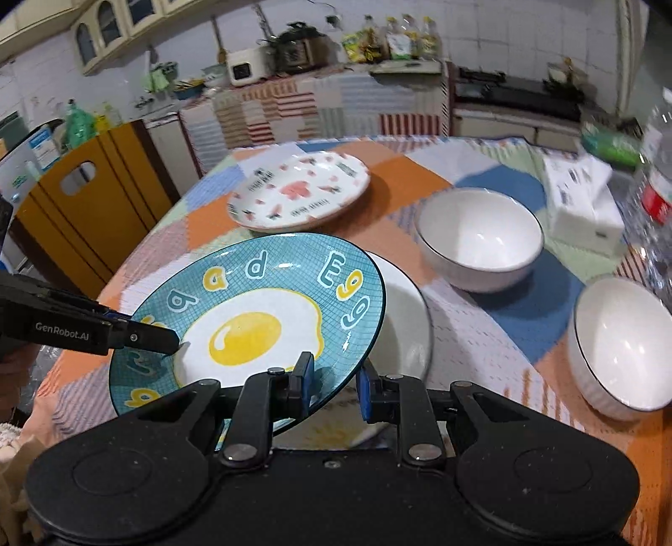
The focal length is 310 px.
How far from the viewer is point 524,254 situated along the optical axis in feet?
0.789

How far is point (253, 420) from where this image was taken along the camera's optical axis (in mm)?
70

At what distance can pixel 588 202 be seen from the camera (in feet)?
0.814

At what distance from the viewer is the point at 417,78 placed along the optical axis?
3.111 feet

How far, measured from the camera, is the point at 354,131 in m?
1.209

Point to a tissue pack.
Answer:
[584,201]

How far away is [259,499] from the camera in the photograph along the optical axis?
0.045 metres

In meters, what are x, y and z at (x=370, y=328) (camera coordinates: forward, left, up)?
(0.152, -0.019, -0.017)

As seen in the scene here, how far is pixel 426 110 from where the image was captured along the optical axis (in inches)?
40.92

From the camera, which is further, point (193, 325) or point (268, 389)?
point (193, 325)

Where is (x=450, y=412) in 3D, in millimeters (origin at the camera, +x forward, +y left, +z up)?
(85, -36, -36)

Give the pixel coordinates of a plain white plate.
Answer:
[403,323]

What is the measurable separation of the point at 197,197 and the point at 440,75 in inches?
38.85

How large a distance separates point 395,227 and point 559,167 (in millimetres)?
241

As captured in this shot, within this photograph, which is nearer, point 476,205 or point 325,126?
point 476,205

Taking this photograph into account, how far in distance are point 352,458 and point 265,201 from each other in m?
0.427

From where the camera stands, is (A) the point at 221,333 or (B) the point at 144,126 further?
(B) the point at 144,126

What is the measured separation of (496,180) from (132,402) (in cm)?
48.2

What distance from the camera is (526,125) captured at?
923mm
